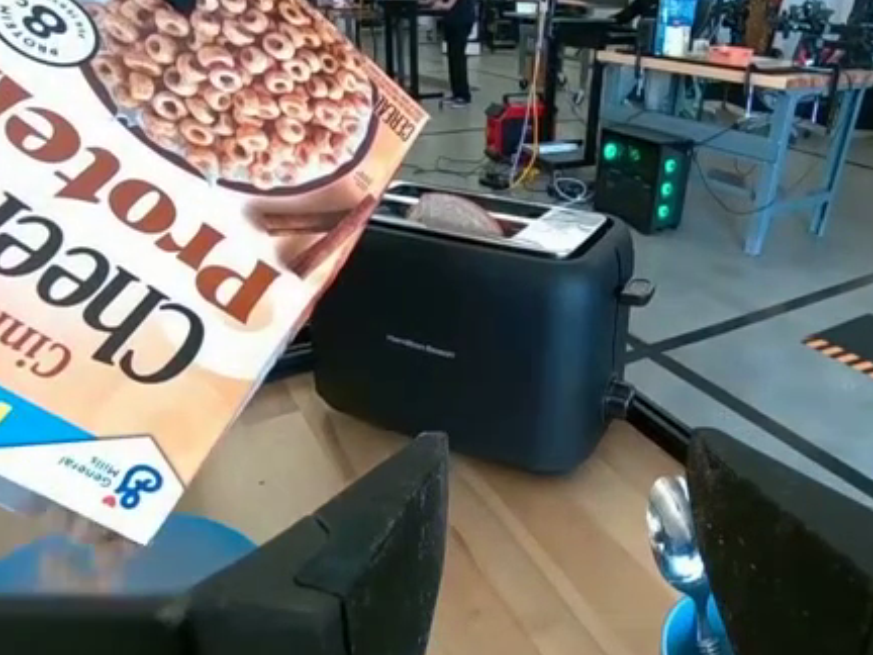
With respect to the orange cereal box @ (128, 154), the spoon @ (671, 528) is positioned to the right in the frame.
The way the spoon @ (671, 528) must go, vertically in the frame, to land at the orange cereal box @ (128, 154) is up.
